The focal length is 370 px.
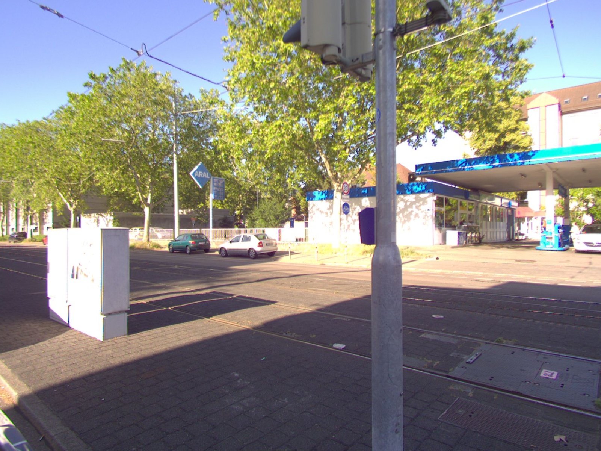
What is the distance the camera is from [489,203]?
33165 millimetres

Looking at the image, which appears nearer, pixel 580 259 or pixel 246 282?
pixel 246 282

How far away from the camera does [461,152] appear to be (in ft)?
203

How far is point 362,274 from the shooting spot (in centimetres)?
1229

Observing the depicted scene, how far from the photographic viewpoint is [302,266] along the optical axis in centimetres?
1615

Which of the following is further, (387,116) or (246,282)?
(246,282)

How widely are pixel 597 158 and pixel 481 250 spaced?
22.3ft

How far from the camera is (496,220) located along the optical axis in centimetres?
3550

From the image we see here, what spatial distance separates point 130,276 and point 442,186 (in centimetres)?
2255

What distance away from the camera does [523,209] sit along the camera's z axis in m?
49.7

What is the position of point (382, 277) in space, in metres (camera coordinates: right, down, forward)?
(2.46, 1.52, 11.35)

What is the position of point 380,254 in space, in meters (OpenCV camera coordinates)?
(4.12, 1.44, 19.59)

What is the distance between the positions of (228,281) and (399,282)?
4565 mm

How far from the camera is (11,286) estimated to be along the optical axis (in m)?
9.26

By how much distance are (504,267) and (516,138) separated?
41746 millimetres

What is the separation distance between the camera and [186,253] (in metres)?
25.4

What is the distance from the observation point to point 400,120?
189cm

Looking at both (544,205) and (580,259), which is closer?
(580,259)

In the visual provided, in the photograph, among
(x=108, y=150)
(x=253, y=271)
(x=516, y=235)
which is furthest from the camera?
(x=516, y=235)

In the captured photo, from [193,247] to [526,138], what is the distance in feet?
150

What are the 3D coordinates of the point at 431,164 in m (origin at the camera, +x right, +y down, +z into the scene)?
(7.85, -3.57, 22.90)

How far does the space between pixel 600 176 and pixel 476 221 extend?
8050mm

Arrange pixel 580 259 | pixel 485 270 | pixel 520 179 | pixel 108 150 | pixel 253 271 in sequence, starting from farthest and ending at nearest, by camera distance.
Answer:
pixel 108 150
pixel 520 179
pixel 580 259
pixel 485 270
pixel 253 271
